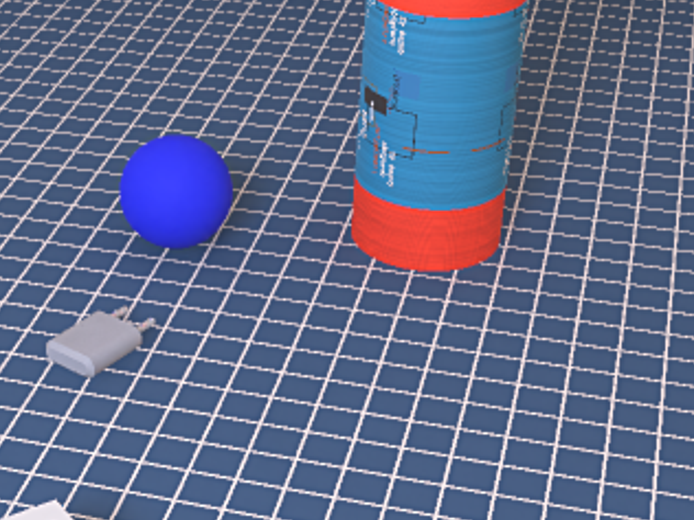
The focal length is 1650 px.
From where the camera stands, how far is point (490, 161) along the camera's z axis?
0.946m

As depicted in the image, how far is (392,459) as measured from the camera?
0.809 metres

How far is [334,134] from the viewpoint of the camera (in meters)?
1.118

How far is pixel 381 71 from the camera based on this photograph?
923 millimetres

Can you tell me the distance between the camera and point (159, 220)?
0.939m

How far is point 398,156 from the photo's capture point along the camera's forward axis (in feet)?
3.075
